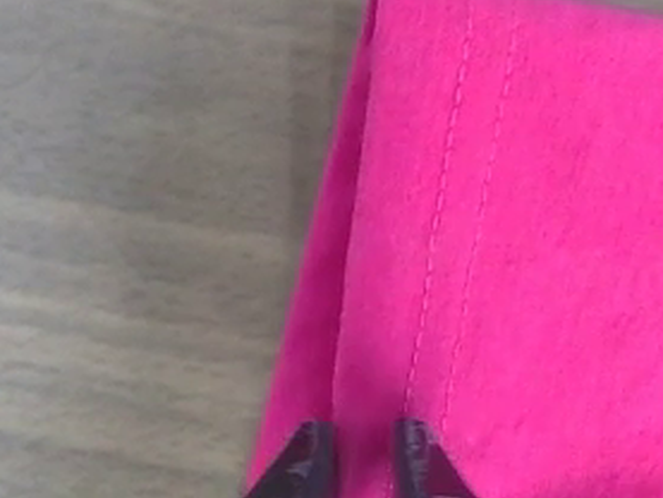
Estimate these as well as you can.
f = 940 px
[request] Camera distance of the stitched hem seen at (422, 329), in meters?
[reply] 0.152
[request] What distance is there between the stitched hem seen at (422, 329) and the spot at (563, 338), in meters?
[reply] 0.023
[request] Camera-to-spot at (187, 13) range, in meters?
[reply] 0.151
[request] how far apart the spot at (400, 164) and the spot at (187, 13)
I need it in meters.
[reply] 0.041
